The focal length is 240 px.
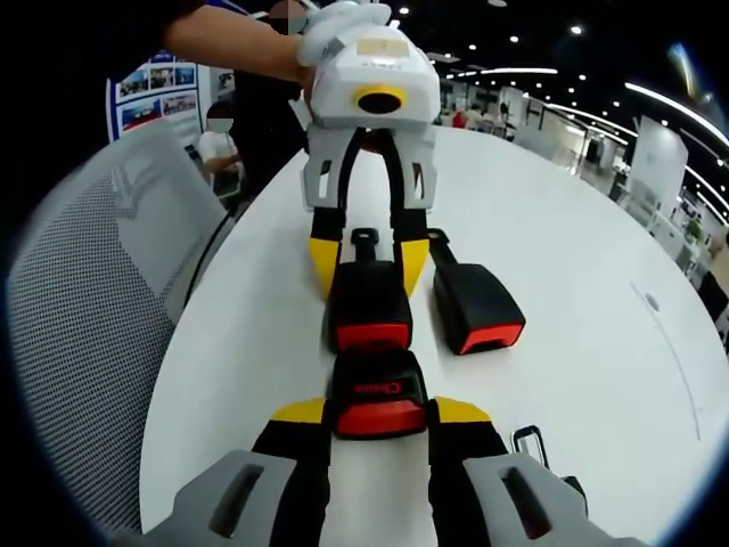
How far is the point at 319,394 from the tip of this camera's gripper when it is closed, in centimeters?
3.8

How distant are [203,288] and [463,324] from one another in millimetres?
234

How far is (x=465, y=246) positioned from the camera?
253 mm

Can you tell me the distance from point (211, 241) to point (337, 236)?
18.1 cm

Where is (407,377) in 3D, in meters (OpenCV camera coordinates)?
(0.017, 0.047, 0.113)

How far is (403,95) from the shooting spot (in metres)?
0.096

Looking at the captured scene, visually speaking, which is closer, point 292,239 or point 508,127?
point 292,239

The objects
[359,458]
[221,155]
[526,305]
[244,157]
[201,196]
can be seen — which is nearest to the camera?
[359,458]

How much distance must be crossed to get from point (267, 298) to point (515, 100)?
253.99 inches

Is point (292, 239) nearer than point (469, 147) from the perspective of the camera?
Yes

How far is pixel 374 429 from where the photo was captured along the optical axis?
0.103 meters

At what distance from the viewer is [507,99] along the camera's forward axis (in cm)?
375.0

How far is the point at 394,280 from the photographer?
0.558 ft

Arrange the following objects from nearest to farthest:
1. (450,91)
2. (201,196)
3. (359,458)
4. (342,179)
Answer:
(359,458) → (342,179) → (201,196) → (450,91)

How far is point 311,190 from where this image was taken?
15.7cm

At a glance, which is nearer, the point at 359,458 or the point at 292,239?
the point at 359,458

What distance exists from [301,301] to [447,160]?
1.810 feet

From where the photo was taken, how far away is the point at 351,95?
0.095 m

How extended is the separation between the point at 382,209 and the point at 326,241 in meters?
0.170

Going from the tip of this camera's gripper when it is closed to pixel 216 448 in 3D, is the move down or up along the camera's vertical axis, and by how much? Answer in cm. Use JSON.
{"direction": "down", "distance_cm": 3.9}

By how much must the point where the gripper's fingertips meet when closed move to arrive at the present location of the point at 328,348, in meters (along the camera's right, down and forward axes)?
(-0.034, -0.017, 0.035)

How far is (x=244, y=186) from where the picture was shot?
135.0 cm

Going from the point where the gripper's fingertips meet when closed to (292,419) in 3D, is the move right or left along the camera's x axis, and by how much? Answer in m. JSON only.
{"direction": "left", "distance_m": 0.035}

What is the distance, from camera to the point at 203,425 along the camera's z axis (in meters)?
0.107

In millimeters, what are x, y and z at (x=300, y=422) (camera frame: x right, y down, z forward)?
(-28, 53, 79)

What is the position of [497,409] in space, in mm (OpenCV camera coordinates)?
(79, 81, 124)

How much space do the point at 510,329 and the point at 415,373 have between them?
0.076 meters
